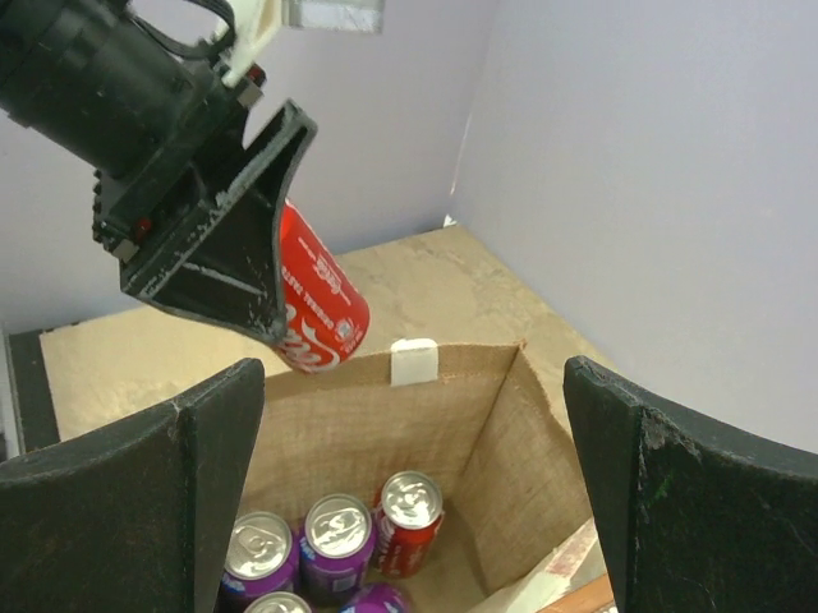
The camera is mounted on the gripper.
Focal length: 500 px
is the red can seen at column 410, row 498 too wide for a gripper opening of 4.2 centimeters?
yes
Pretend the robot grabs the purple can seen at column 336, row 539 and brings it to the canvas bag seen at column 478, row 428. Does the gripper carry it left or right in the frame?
right
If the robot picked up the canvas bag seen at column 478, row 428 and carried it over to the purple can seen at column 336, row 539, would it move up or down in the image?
down
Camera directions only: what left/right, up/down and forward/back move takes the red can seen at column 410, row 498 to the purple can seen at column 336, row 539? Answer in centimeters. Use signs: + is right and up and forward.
-6.1, -2.2, -3.3
